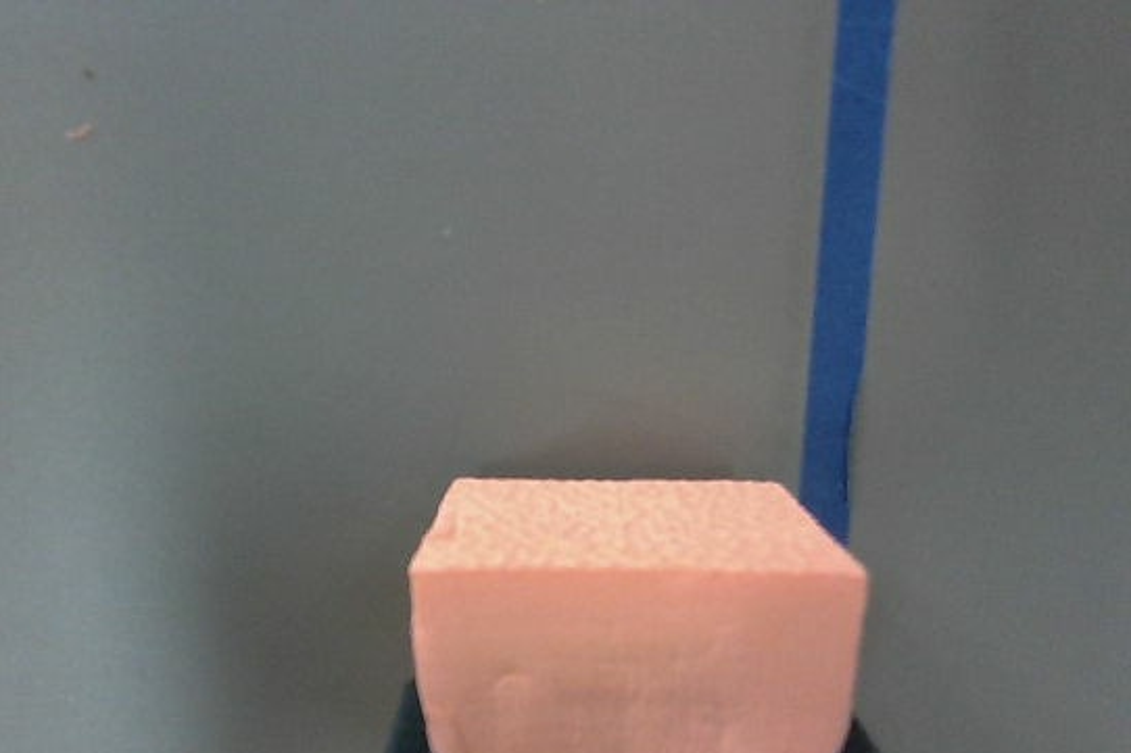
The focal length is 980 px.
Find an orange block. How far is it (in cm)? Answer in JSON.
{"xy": [637, 645], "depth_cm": 12.2}
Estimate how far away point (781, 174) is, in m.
0.17
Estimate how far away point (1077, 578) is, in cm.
18.6
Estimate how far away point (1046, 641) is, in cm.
18.9
